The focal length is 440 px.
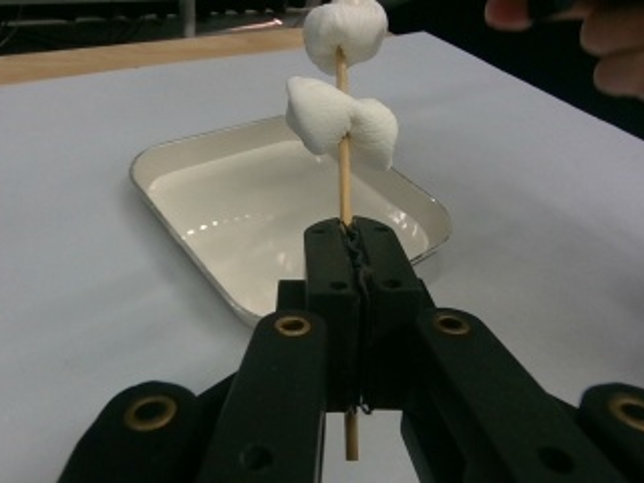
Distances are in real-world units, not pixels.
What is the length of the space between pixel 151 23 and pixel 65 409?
2.19 meters

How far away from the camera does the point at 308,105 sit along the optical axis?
0.436ft

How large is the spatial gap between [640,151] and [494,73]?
0.18 m

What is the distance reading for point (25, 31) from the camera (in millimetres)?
1645

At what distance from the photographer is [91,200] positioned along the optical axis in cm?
24.2

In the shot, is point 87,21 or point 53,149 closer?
point 53,149

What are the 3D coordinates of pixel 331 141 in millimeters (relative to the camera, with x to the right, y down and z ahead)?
(3, -31, 139)

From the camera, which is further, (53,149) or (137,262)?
(53,149)

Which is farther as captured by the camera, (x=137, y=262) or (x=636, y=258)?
(x=636, y=258)

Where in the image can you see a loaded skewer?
(341, 151)

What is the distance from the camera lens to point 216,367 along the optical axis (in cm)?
18.5

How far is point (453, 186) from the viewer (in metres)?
0.33

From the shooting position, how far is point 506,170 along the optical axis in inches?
14.19

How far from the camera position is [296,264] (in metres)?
0.24

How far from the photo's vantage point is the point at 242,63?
1.352ft

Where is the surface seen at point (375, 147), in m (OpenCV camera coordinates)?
(0.017, -0.031, 0.144)

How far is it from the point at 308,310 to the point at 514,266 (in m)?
0.23

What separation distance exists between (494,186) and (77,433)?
0.31m
